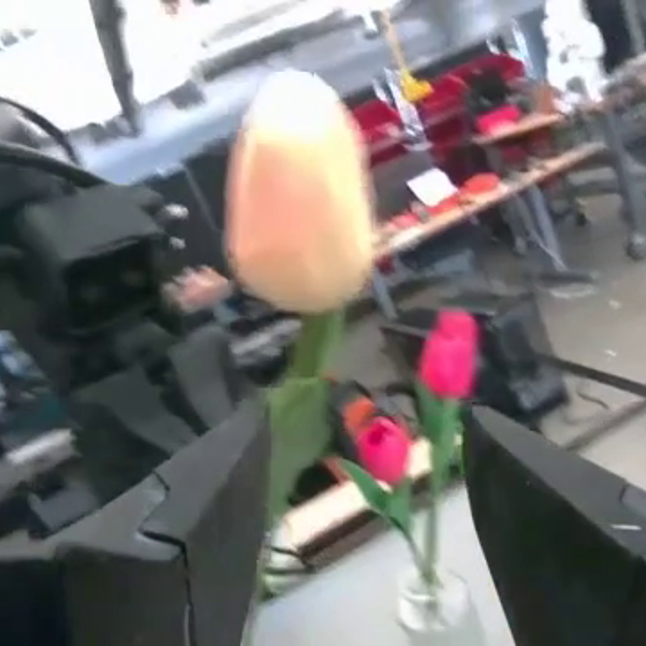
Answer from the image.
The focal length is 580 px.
Robot, how far forward along the gripper's axis is the stem @ (300,422) from your fingertips? A rough figure will do. Answer in a sentence.

Along where the gripper points, the separation between its tips and the stem @ (300,422) is 5 centimetres.

For the next grasp on the stem @ (300,422), shift left or shift right? Answer in a sentence.

Aligning the TCP with the stem @ (300,422) requires a shift to the left.

